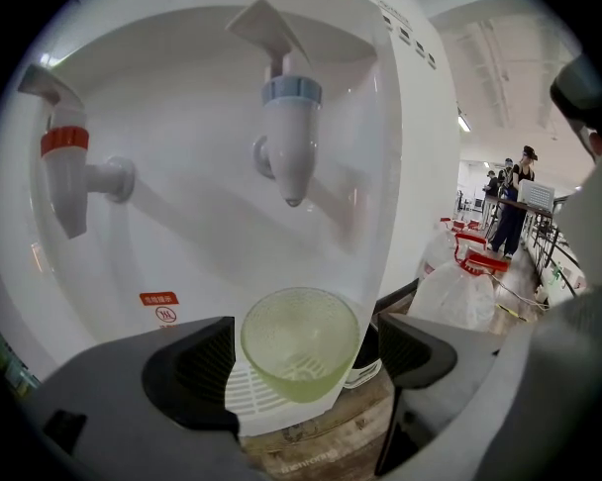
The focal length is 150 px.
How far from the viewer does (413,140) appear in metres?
0.47

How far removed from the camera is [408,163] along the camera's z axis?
1.622 ft

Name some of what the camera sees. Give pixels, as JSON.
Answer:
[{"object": "pale green translucent plastic cup", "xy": [299, 346]}, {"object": "red-collared tap", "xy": [67, 175]}, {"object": "blue collar", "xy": [292, 89]}, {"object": "white water dispenser", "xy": [188, 244]}]

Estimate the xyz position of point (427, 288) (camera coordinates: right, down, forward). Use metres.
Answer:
(0.354, 0.136, 0.331)

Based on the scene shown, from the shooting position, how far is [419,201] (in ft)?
1.93

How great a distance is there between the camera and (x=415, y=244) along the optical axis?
26.61 inches

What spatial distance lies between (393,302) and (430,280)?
48.1cm

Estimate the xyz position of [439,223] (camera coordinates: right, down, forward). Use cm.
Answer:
(85.2, -10.9, 71.7)

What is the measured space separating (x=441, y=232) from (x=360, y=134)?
3.262 feet

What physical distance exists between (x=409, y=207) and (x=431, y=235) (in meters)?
0.36

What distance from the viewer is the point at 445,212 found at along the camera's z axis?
73.5cm

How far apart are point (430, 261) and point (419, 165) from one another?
0.54 m

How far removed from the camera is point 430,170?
56.3cm

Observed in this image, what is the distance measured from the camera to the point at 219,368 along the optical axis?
0.06 metres

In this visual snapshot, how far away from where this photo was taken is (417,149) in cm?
49.2
